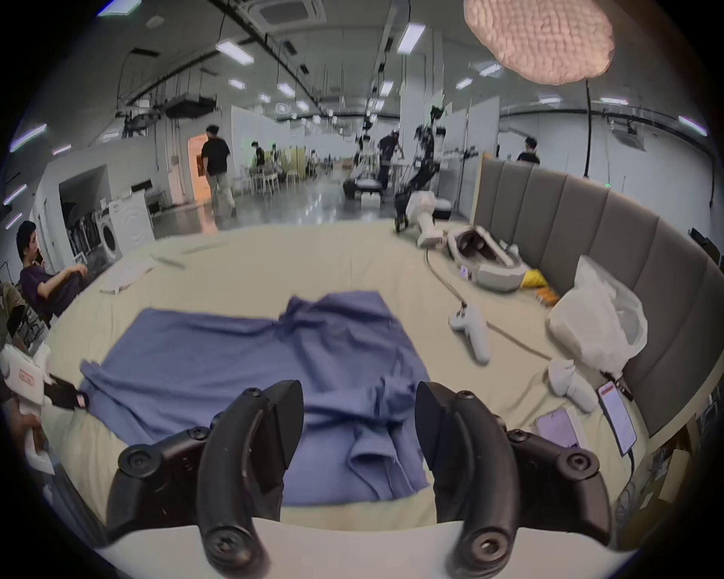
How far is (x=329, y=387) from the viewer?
0.872 feet

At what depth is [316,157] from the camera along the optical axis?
5.668 meters

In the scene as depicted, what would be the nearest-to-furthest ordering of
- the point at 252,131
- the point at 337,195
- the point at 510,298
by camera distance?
1. the point at 510,298
2. the point at 337,195
3. the point at 252,131

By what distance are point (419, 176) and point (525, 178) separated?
200.5 centimetres

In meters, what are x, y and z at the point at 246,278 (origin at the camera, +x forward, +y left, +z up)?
(0.502, 0.298, 0.029)

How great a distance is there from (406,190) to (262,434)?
2.757 meters

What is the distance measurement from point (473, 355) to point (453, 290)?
0.636 feet

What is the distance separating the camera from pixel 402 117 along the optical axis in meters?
4.225

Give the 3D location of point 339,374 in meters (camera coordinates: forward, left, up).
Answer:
(0.285, 0.031, -0.119)

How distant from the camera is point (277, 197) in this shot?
418.8cm

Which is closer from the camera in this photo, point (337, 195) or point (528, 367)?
point (528, 367)

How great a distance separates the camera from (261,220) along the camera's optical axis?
2.832 metres

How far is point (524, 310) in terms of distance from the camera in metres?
0.414

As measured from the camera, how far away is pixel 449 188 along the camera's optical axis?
3296mm

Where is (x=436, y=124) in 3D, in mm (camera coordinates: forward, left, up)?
(1917, -862, 1936)

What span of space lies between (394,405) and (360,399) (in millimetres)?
43

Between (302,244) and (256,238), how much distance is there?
0.224m

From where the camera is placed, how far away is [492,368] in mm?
295

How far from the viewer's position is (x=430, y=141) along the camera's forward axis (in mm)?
1971

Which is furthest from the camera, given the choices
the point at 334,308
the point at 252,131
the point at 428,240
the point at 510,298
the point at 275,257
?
the point at 252,131

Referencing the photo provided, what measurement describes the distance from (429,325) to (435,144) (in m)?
2.366

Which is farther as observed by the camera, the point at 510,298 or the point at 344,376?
the point at 510,298

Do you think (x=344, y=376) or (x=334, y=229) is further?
(x=334, y=229)
